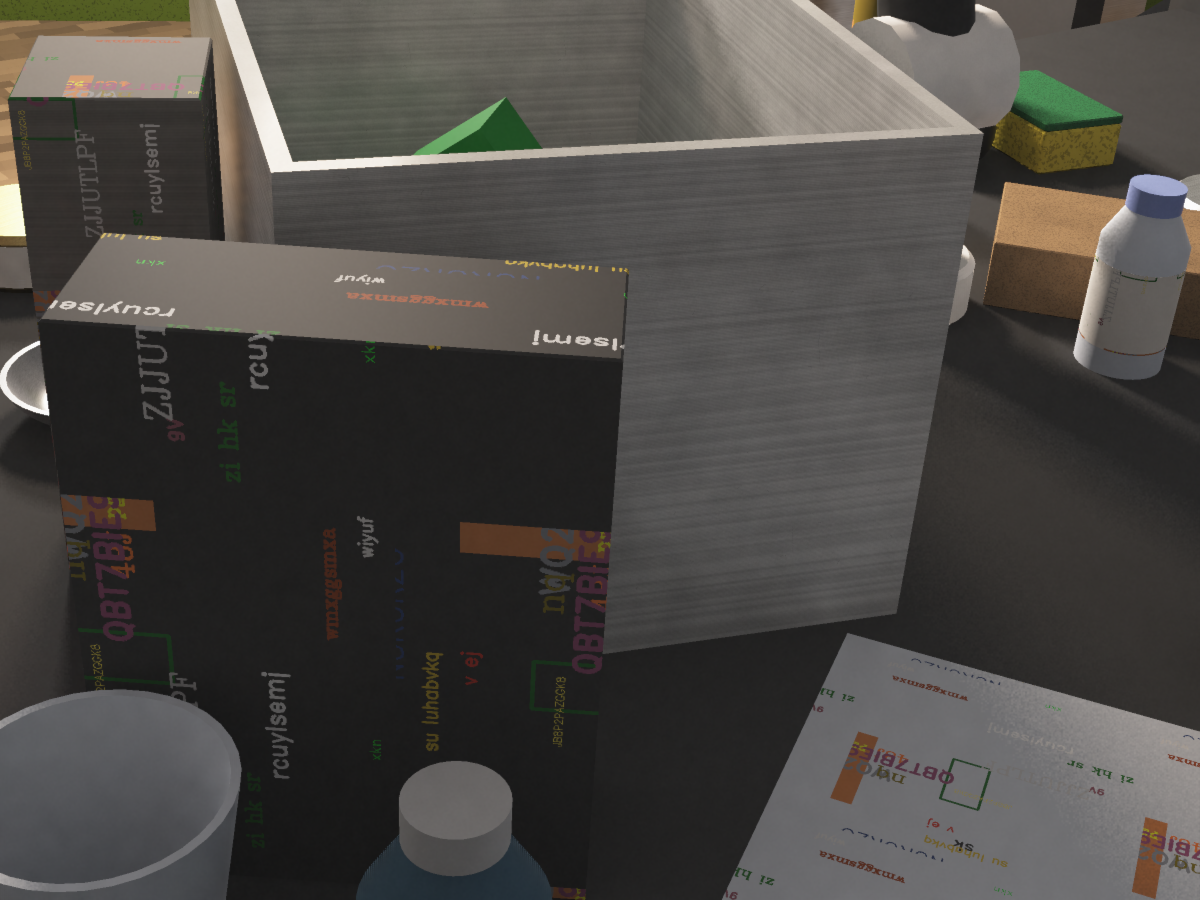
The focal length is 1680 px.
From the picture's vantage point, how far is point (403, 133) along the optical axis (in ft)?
3.12

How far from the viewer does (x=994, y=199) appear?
3.776ft

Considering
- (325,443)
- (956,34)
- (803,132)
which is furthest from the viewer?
(956,34)

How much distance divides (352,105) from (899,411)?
0.41m

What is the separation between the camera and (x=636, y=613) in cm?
69.0

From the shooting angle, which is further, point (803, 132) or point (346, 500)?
point (803, 132)

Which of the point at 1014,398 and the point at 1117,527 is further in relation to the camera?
the point at 1014,398

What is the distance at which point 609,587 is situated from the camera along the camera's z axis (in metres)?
0.68

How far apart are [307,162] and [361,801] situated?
21.3 cm

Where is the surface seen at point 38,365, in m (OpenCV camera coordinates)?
(-0.285, -0.043, 0.851)

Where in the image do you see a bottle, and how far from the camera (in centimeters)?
(1135, 282), 90.4 centimeters

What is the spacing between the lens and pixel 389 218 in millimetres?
569

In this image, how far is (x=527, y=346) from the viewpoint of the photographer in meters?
0.47

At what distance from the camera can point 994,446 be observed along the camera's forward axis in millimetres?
862

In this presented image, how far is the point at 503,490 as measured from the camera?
0.49 metres

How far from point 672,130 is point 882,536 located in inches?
12.52

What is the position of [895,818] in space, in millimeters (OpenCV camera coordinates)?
(109, 137, 622)

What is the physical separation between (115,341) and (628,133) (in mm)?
561
